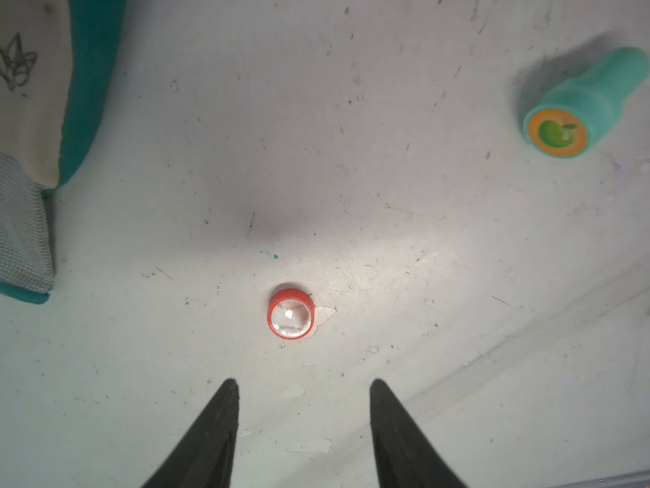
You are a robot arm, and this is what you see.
foreground pick, the point at (232, 144) vs the point at (499, 444) ... the point at (232, 144)
nearer of the point at (622, 336) and the point at (58, 232) ... the point at (58, 232)
the point at (630, 80) or the point at (599, 382) farther away ... the point at (599, 382)
camera-to-point at (144, 430) distance ... 0.179 meters
point-to-point distance the point at (58, 232)–the point at (630, 80) ... 0.262 meters
d(the point at (622, 336), the point at (499, 444)) ... 0.097 meters
line length the point at (232, 144) to the point at (144, 430) ... 0.188 meters
